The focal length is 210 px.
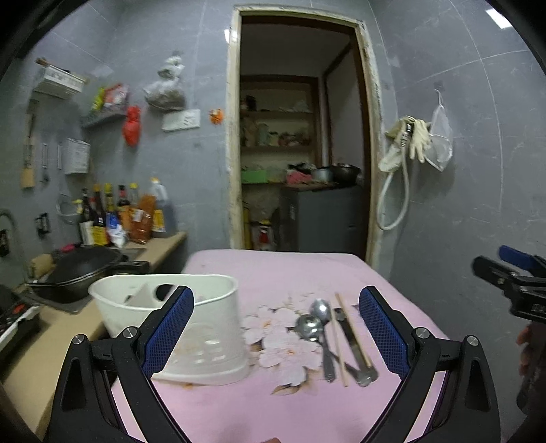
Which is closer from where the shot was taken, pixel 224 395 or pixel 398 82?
pixel 224 395

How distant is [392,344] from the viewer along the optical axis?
0.222ft

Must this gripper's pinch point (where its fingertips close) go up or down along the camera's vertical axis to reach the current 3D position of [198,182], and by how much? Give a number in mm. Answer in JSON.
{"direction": "up", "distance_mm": 240}

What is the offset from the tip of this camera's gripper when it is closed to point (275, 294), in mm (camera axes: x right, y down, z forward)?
(3, 92, 272)

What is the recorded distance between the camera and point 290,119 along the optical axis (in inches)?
81.29

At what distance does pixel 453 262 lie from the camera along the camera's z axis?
0.600 m

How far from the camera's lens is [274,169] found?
7.115 ft

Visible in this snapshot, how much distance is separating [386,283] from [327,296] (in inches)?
6.10

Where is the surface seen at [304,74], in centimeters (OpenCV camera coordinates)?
(32.9, -170.3, 180.7)

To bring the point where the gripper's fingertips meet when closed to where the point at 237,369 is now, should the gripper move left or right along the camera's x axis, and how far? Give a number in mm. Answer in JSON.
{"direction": "left", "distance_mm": 44}

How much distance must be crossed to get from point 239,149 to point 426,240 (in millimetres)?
946

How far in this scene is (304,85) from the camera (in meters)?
1.887

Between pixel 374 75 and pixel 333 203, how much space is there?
857 mm

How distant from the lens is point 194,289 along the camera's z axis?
241mm

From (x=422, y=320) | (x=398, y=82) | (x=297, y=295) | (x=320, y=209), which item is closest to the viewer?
(x=422, y=320)

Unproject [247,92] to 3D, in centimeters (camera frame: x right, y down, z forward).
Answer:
(-28.8, -149.5, 191.7)

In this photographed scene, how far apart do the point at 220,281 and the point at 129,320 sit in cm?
11.5

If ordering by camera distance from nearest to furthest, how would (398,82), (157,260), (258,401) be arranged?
(258,401) < (157,260) < (398,82)

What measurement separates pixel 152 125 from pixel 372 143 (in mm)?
1078

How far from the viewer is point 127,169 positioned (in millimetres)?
781

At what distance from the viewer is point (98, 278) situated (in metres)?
0.408

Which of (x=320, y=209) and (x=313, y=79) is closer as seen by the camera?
(x=320, y=209)

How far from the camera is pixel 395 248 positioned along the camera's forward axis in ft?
3.331

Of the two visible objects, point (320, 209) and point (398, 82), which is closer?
point (398, 82)

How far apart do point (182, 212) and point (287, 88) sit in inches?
75.94

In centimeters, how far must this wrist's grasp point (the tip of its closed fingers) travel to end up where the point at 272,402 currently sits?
16.5

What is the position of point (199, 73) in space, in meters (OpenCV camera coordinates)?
(-0.345, -0.720, 0.715)
